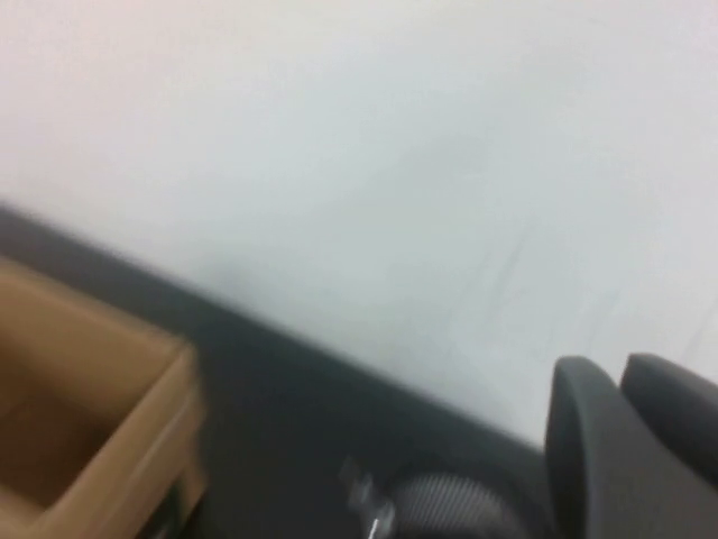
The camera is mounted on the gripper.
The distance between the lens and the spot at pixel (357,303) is 53.2 cm.
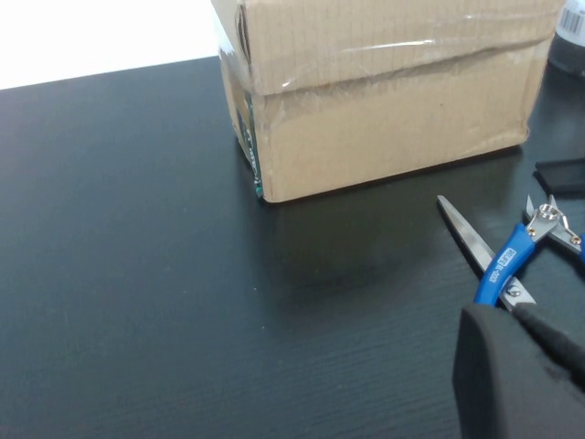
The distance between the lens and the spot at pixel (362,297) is 29.8 cm.
